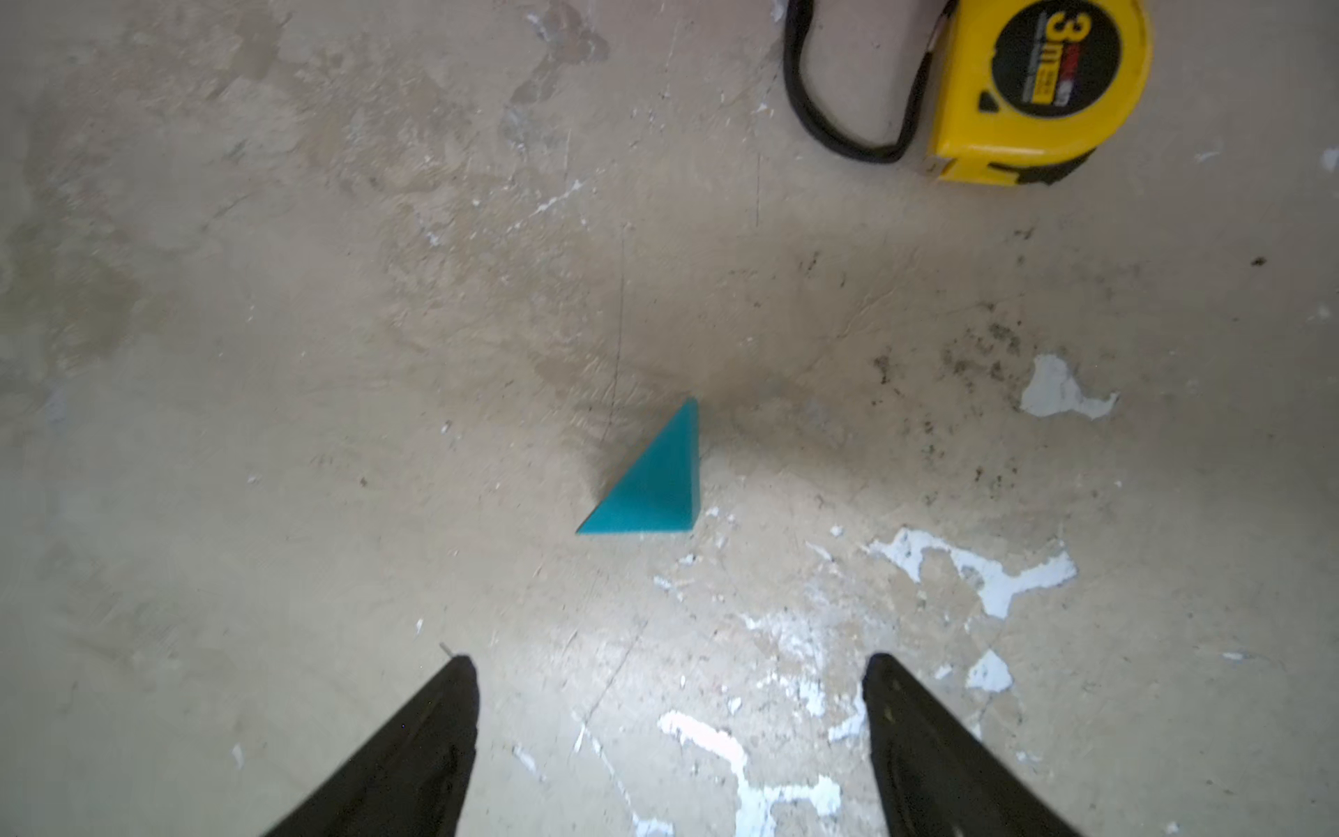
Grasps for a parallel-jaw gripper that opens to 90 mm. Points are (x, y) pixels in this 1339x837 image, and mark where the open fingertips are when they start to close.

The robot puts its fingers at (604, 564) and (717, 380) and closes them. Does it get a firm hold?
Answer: Yes

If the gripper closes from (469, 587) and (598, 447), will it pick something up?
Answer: No

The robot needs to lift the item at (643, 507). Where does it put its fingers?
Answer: [[620, 439], [718, 536]]

